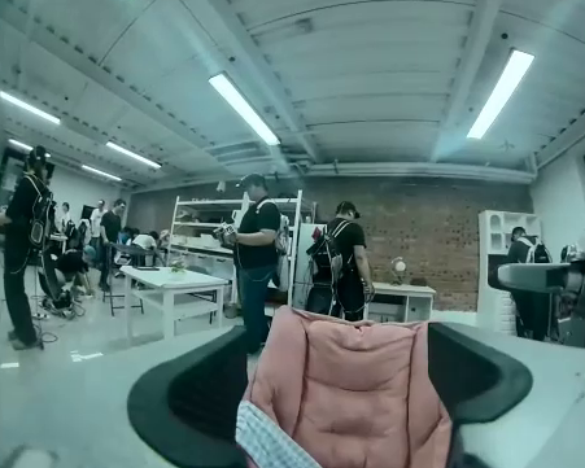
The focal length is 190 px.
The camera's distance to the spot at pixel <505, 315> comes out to 1.38 meters.
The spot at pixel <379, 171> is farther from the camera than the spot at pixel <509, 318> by 1.38 meters.
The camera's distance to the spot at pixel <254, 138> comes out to 2.97 meters.
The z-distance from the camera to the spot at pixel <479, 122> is 1.21 meters.
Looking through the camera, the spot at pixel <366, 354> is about 0.53 meters away.
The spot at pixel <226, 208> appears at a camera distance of 3.63 meters.
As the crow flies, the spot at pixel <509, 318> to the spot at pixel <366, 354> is 2.54 meters.
